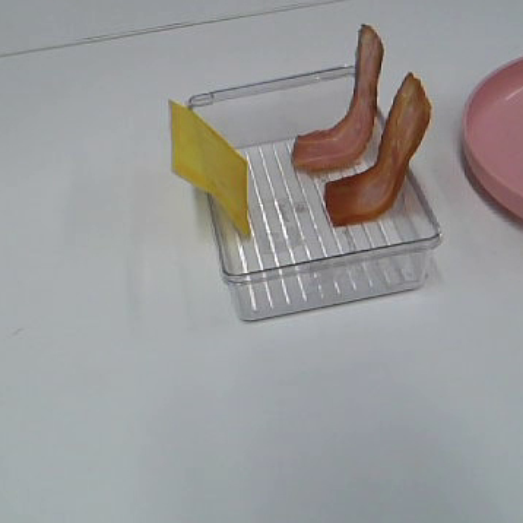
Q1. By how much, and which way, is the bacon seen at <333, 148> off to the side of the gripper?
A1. 7.0 cm to the right

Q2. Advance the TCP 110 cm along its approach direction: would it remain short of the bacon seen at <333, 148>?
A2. No

